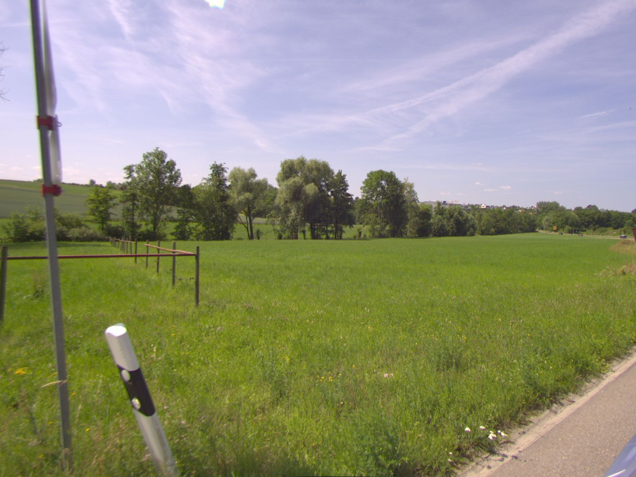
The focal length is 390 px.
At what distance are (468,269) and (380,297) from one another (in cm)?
1016

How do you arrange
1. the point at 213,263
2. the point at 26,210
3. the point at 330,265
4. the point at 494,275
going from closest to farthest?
the point at 494,275 → the point at 330,265 → the point at 213,263 → the point at 26,210

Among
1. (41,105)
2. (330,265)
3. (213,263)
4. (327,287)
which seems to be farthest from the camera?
(213,263)

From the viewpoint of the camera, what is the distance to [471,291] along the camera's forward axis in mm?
10853

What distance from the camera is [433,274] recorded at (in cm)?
1600

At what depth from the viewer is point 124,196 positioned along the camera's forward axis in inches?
2816

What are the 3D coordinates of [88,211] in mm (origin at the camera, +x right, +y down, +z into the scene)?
(-38976, -4493, 68954)

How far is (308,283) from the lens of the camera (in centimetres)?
1299

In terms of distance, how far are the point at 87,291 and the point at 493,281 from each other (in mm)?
12415

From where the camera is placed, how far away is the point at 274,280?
43.9ft

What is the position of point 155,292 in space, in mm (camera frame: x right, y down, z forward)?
(-4003, 1298, 9988)

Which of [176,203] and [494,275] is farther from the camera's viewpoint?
[176,203]

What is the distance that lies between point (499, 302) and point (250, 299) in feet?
18.2

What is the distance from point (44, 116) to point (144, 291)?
27.7 feet

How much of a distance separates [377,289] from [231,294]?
13.0ft

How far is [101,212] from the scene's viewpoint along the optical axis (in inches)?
2734

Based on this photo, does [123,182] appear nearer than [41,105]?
No

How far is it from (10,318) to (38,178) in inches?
221

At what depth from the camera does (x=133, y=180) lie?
70637mm

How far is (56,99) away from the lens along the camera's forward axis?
81.9 inches

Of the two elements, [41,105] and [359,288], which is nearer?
[41,105]

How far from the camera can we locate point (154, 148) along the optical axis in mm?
74603

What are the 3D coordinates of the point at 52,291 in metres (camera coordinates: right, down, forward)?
(-5.94, 1.15, 9.16)
